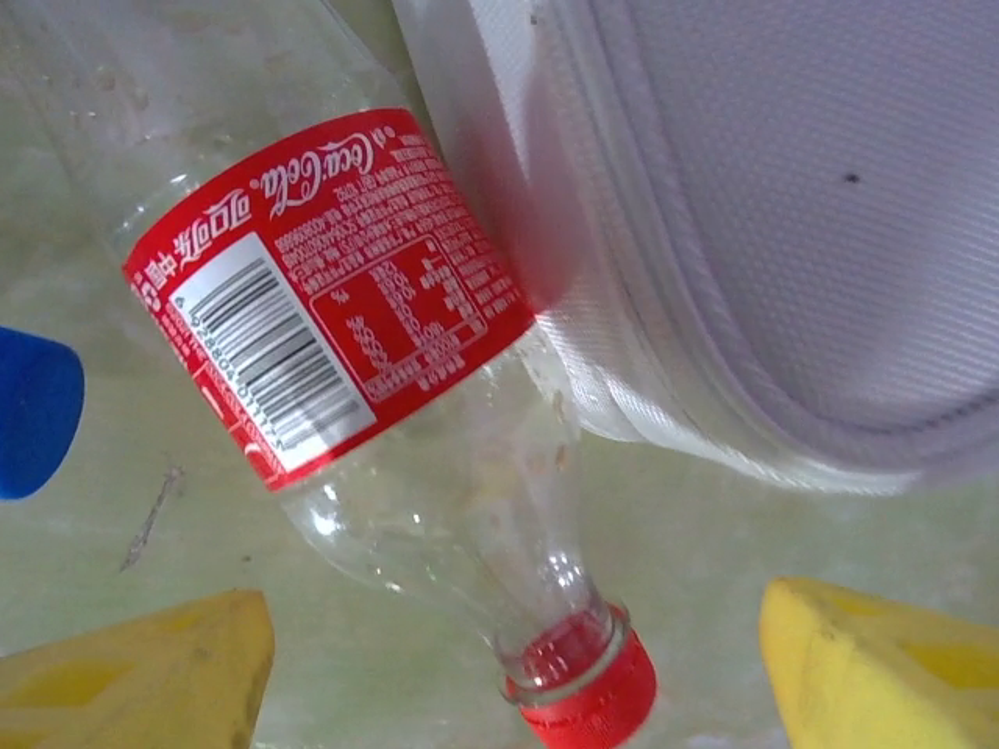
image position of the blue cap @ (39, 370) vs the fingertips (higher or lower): higher
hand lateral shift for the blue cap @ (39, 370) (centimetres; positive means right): -8.3
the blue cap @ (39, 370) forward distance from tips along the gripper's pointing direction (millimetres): 27
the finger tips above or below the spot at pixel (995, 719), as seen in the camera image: above
